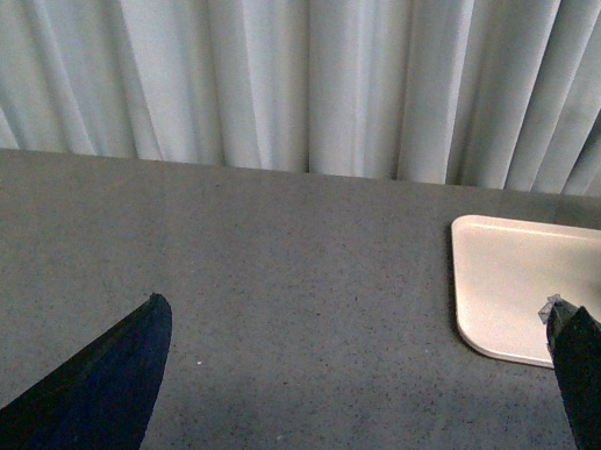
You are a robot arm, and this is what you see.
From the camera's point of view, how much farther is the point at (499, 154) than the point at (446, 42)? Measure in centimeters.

By about 8.3 centimetres.

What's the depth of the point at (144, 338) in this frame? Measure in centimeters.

Its depth is about 8.7 centimetres.

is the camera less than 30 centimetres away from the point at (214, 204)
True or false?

False.

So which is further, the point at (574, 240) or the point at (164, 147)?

The point at (164, 147) is farther.

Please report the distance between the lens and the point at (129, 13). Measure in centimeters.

The camera is 57.0 centimetres from the point at (129, 13).

